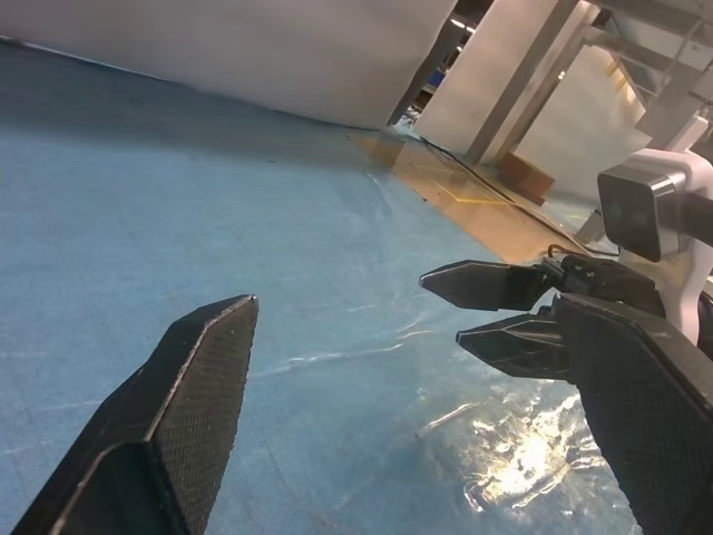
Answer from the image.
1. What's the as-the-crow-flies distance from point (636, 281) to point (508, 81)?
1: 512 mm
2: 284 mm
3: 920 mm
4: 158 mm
3
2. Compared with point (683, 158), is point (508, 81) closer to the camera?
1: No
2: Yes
1
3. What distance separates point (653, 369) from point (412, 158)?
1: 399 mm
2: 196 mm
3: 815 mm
3
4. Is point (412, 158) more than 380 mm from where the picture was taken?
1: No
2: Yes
2
